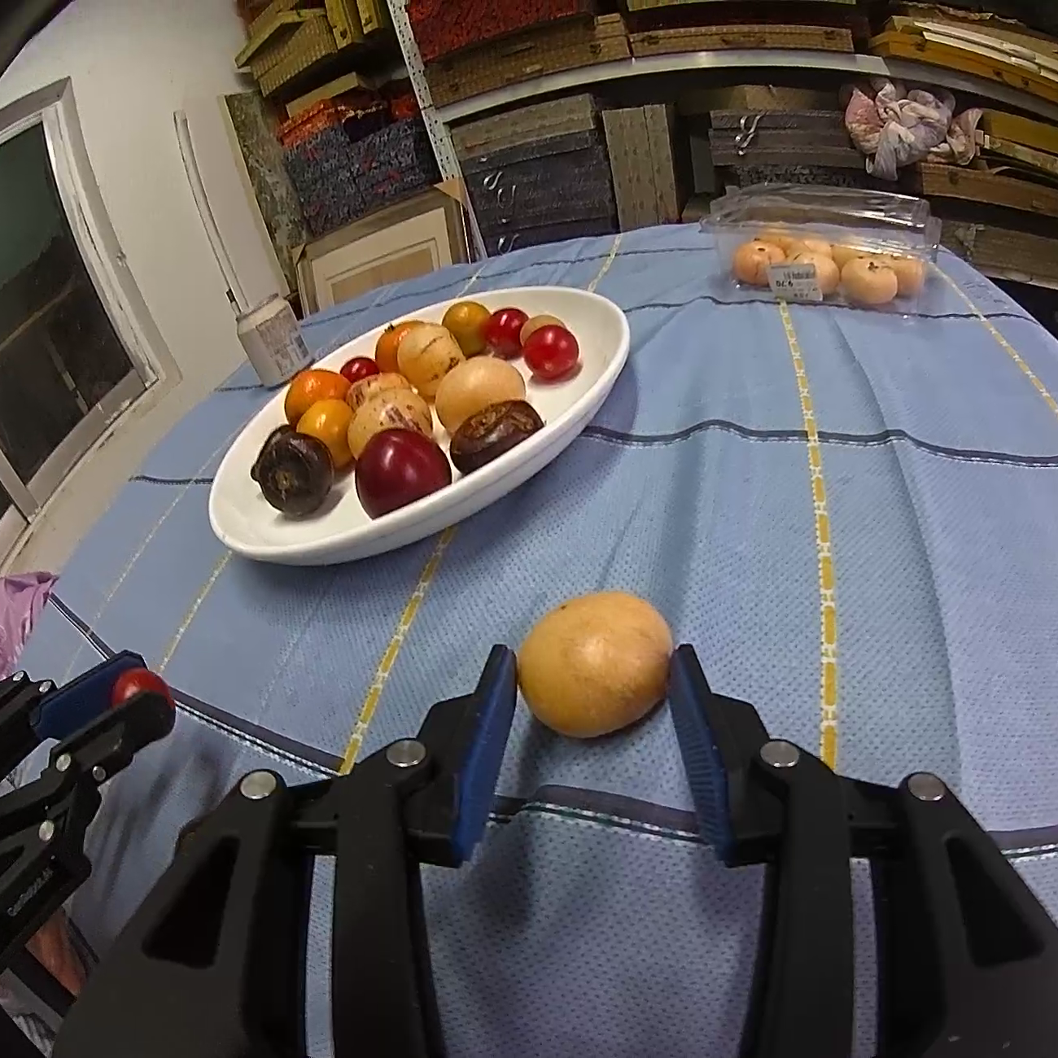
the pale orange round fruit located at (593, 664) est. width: 41 millimetres.
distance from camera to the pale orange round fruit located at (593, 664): 110 millimetres.
